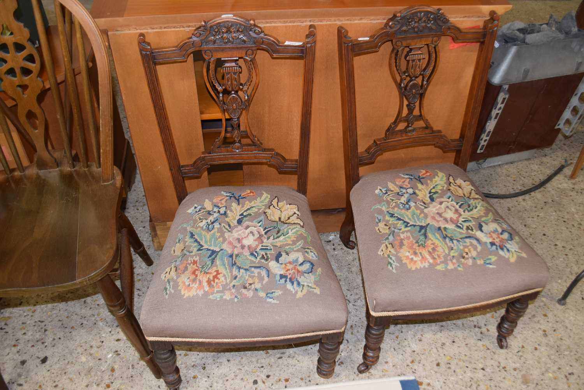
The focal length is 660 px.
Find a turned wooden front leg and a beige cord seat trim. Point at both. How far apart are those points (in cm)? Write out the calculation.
Turned wooden front leg: at (127, 321), depth ≈ 161.4 cm
Beige cord seat trim: at (246, 339), depth ≈ 152.5 cm
Gap in the image plane ≈ 29.8 cm
Depth gap = 161.4 - 152.5 = 8.9 cm
Straight-line distance = √(gap in the image plane² + depth gap²) = √(29.8² + 8.9²) = 31.1 cm
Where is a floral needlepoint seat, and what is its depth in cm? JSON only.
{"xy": [242, 272], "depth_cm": 155.2}
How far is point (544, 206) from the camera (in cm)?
230.2
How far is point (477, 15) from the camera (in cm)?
169.6
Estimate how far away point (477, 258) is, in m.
1.596
